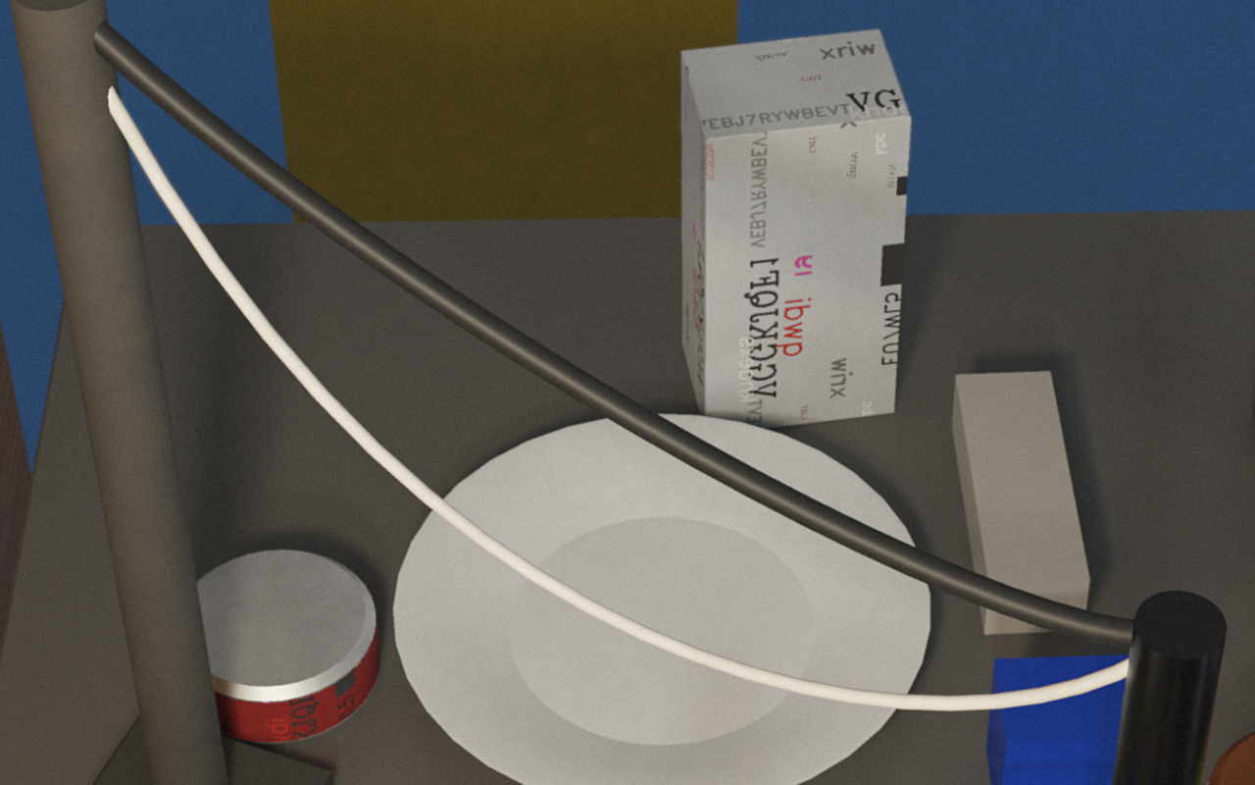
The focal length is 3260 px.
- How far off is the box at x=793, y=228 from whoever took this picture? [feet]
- Approximately 4.6 ft.
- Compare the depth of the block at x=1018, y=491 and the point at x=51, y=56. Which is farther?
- The block at x=1018, y=491.
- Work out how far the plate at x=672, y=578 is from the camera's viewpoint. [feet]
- 4.6 ft, roughly.
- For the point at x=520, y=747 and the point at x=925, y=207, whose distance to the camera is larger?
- Farther: the point at x=925, y=207
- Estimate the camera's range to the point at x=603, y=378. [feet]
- About 5.0 ft.
